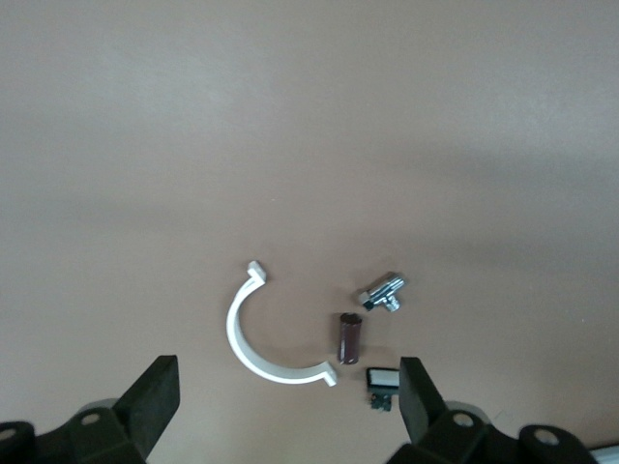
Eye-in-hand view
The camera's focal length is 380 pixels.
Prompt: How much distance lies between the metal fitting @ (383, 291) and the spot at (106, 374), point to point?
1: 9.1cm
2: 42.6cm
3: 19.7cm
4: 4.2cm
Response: 2

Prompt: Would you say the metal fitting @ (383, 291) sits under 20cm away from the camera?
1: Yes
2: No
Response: 2

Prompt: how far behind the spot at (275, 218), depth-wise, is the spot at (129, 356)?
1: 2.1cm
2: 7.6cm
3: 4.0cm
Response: 2

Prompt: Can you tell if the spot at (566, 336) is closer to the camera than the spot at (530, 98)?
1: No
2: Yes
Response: 1

